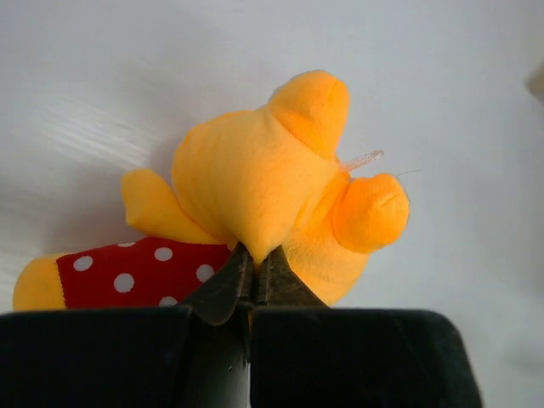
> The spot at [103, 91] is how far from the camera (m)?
about 0.191 metres
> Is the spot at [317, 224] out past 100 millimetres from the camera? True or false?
true
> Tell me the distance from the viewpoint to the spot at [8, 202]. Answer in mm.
about 176 millimetres
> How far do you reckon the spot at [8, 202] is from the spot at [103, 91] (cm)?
about 7.9 centimetres
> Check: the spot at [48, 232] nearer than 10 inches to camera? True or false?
true
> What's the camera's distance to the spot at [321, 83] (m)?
about 0.135 metres
